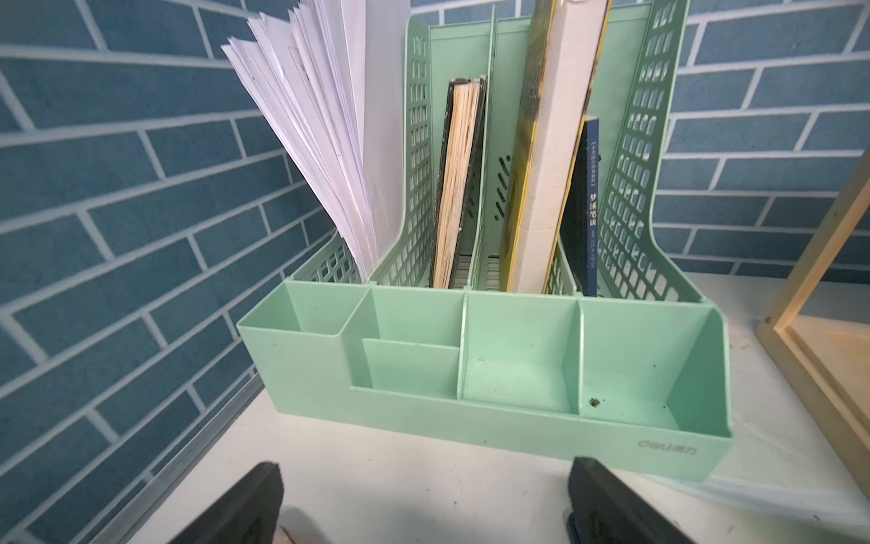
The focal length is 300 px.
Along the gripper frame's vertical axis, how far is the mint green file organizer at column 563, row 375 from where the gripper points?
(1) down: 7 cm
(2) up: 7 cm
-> 1
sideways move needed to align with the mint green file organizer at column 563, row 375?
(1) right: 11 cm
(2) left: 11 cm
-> 1
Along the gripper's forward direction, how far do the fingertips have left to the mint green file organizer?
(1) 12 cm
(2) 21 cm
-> 1
